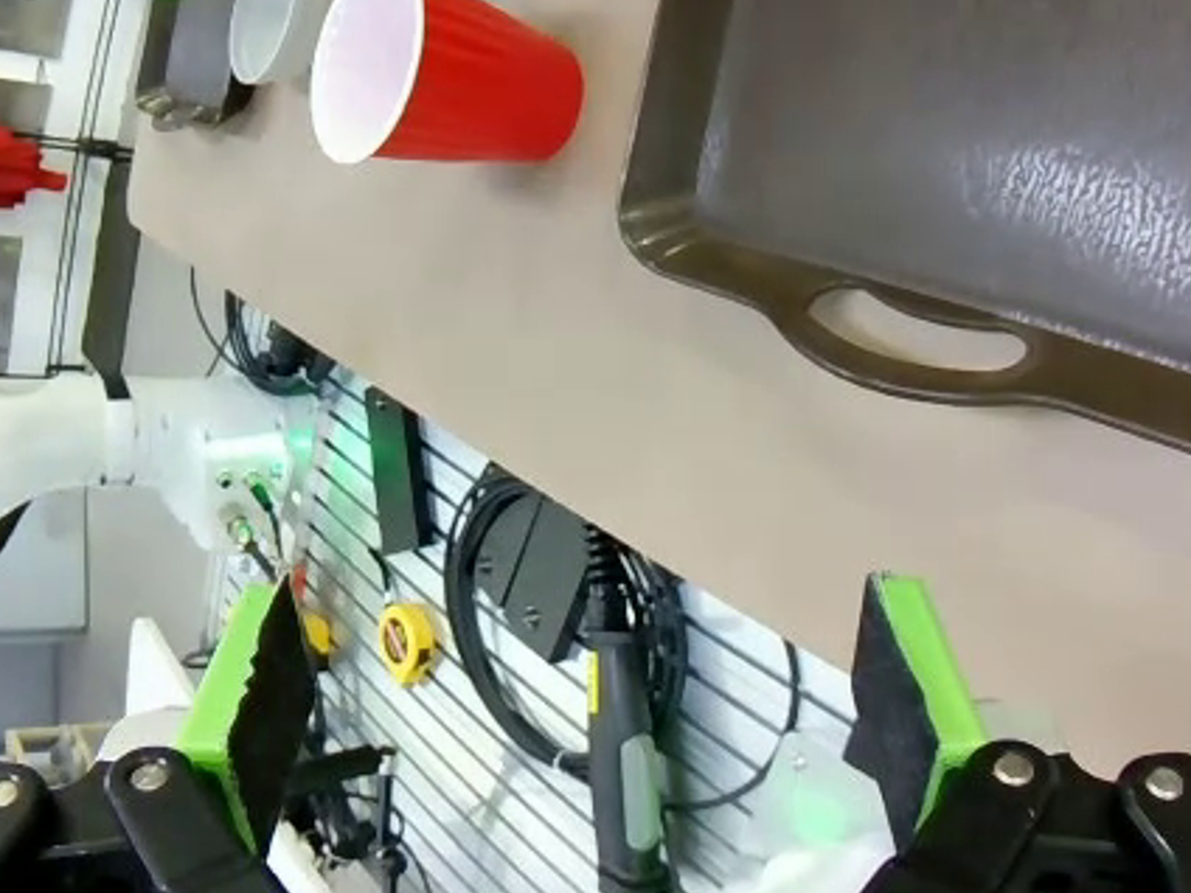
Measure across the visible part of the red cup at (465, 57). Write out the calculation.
Physical size ≈ 12.9 cm
Opposite edges: (316, 57), (574, 57)
Size in the image = 574 - 316 = 258 px
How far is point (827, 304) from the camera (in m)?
0.365
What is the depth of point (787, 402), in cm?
39.1
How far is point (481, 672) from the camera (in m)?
0.752
